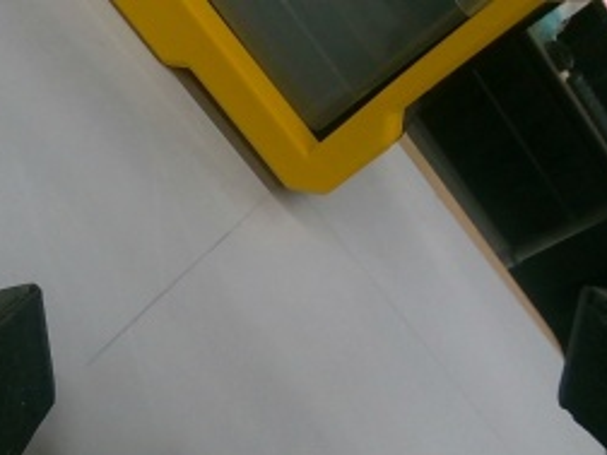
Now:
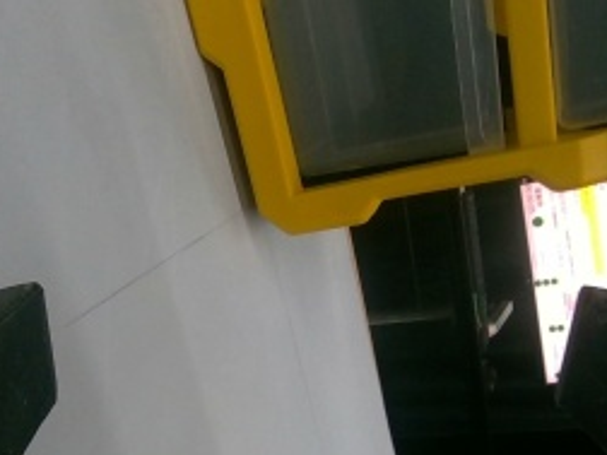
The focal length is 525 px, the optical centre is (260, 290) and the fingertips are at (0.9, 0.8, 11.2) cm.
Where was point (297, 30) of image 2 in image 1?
out of view
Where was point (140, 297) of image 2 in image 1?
[172, 312]
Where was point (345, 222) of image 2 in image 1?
[374, 154]
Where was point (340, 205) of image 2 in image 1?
[360, 138]
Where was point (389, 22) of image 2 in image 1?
out of view
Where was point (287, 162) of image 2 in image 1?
[289, 124]
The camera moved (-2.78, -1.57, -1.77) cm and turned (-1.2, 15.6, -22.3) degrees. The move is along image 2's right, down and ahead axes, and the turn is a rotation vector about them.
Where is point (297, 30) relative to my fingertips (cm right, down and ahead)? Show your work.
Match in image 1: out of view, so can't triangulate
Estimated depth ≈ 19.8 cm
Right of the camera = (x − centre x) × depth / focal length = (297 − 260) × 19.8 / 525 = 1.4 cm
Down from the camera = (y − centre y) × depth / focal length = (30 − 290) × 19.8 / 525 = -9.8 cm
Offset = (right, down, depth) − fingertips = (1.4, -9.8, 19.8) − (0.9, 0.8, 11.2) = (0.5, -10.6, 8.6) cm
Between the fingers? no
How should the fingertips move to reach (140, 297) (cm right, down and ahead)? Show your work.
Match in image 1: (172, 312)
Lens distortion: small
Without the rotation = (172, 312) rotated by (1.2, -15.6, 22.3) degrees = (18, 235)
Disparity in x = 18 − 140 = -122 px
Pixels from centre = 18 − 260 = -242 px
Depth = (focal length × move right − pixels from centre × move ahead) / disparity = (525 × (-2.78) − (-242) × (-1.77)) / (-122) = (-1459.5 − 428.34) / (-122) = -1887.84 / (-122) = 15.5 cm
Right of the camera = (x − centre x) × depth / focal length = (140 − 260) × 15.5 / 525 = -3.5 cm
Down from the camera = (y − centre y) × depth / focal length = (297 − 290) × 15.5 / 525 = 0.2 cm
Offset = (right, down, depth) − fingertips = (-3.5, 0.2, 15.5) − (0.9, 0.8, 11.2) = (-4.4, -0.6, 4.3) cm
Between the fingers? no
